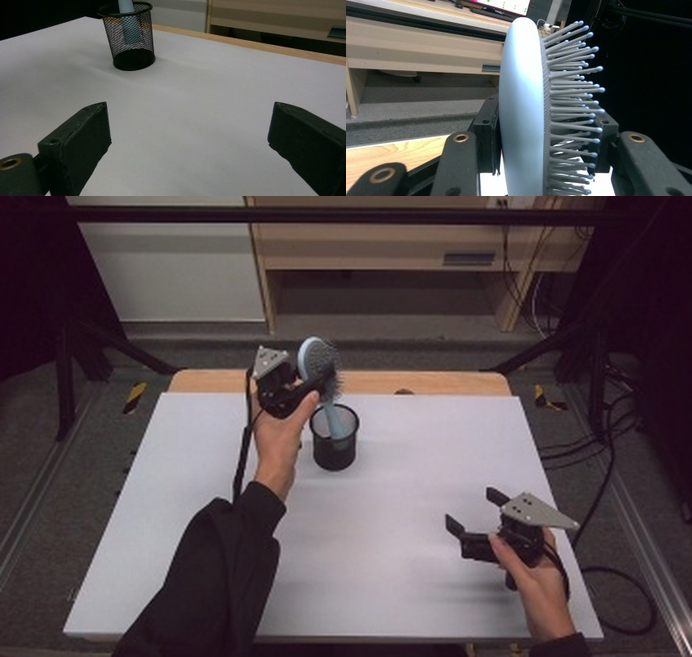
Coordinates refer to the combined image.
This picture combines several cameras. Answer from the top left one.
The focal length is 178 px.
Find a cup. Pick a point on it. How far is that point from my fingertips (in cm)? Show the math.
Where the fingertips would meet: at (186, 111), depth ≈ 11.2 cm
Cup: at (129, 34), depth ≈ 28.7 cm
Forward = object depth − fingertip depth = 28.7 − 11.2 = 17.5 cm
Right of the fingertips ≈ -7.9 cm
Down from the fingertips ≈ -11.2 cm
Distance = √(forward² + right² + down²) = √(17.5² + (-7.9)² + (-11.2)²) = 22.2 cm
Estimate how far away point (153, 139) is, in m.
0.20
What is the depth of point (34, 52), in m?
0.40
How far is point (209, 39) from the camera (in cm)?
47.0
